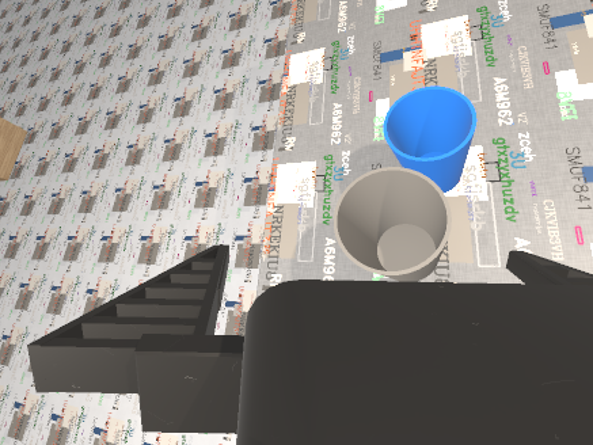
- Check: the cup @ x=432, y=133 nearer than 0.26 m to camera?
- nope
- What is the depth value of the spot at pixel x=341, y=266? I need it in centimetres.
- 42.2 cm
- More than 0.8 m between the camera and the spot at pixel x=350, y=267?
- nope
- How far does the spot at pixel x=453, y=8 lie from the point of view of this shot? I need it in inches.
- 18.4 in
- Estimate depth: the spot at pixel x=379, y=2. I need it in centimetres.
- 51.2 cm
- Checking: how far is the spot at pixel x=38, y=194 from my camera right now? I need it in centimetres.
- 203.9 cm
